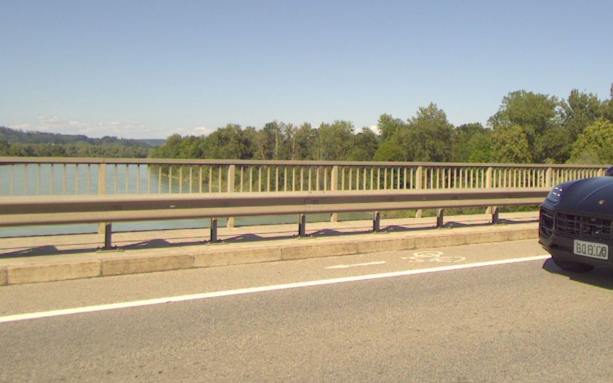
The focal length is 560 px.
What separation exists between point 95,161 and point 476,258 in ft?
17.2

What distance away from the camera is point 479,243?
8.79 m

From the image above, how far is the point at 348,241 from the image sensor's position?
25.5 ft

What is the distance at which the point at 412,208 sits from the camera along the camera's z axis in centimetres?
1060

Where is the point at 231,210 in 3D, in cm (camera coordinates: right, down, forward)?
(-95, 22, 711)

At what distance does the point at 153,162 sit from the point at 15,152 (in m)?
1.76

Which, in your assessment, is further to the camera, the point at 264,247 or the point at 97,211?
the point at 264,247

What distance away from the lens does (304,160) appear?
30.3ft

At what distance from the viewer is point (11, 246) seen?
647 cm

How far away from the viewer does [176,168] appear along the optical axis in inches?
319

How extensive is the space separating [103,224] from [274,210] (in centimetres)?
212

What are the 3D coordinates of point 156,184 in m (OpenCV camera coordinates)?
(-2.11, -0.09, 7.92)

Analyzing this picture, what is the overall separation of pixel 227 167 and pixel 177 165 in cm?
77

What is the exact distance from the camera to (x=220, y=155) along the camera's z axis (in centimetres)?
851

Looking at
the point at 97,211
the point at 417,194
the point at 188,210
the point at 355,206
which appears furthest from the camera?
the point at 417,194

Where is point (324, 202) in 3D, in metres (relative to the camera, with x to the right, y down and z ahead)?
(0.25, 0.14, 7.86)

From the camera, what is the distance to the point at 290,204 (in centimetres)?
755

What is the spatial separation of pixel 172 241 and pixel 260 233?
130 centimetres

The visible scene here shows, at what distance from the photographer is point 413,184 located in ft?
34.4

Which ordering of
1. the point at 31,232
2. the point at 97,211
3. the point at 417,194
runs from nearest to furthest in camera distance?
1. the point at 97,211
2. the point at 31,232
3. the point at 417,194

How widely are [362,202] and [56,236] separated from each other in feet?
13.5

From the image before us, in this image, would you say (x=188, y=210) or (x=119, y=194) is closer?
(x=119, y=194)

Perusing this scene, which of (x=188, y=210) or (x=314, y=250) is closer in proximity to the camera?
(x=188, y=210)
